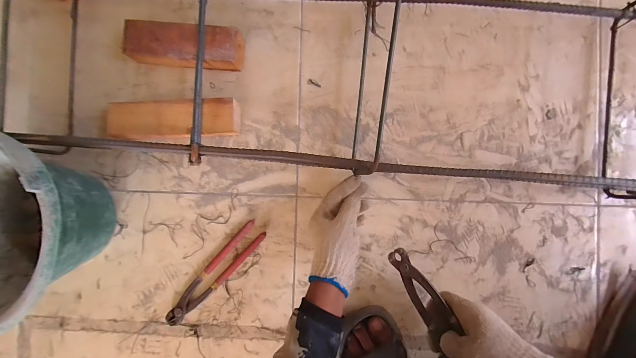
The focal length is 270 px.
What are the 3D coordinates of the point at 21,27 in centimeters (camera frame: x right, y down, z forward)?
(-59.3, -30.3, 54.7)

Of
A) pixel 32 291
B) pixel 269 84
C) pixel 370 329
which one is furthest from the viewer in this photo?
pixel 269 84

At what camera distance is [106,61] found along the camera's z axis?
0.516 meters

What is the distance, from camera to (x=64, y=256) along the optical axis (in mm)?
382

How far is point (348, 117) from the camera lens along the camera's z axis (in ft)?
1.583

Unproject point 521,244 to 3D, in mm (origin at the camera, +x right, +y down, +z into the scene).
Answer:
(343, 110, 461)

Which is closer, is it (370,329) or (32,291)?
(32,291)

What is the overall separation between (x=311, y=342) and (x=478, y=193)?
14.16 inches

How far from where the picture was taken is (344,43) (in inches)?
19.29

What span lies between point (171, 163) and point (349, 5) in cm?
42.9

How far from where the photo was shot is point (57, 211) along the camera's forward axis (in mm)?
347

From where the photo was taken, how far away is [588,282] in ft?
1.488

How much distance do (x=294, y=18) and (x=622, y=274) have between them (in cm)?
70.6

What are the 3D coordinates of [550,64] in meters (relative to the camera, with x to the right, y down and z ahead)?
(0.395, -0.194, 0.465)

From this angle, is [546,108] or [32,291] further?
[546,108]

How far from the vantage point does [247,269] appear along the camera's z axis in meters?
0.492

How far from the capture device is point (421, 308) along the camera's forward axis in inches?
15.77

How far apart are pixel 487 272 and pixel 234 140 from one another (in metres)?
0.496

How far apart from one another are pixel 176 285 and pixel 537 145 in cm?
68.0

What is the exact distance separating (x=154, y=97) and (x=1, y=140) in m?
0.210

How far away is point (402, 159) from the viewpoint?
0.477m

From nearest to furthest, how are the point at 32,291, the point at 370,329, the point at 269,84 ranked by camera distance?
the point at 32,291 → the point at 370,329 → the point at 269,84

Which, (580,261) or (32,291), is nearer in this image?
(32,291)
